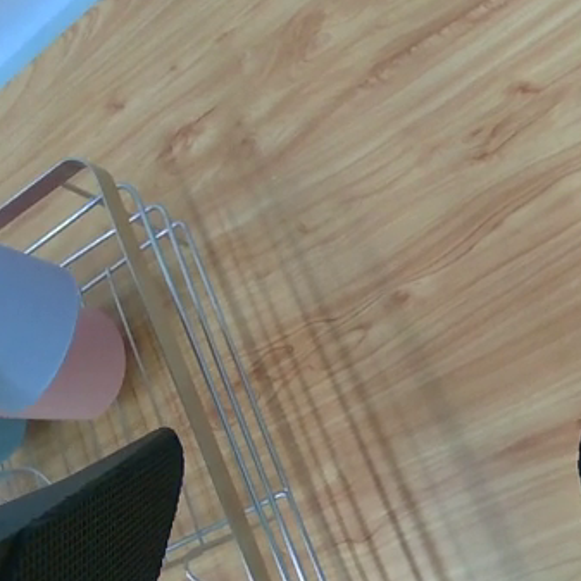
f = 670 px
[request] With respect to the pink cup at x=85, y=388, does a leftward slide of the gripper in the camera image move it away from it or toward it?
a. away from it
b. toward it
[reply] b
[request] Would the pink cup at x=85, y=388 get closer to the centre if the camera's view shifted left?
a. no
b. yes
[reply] b
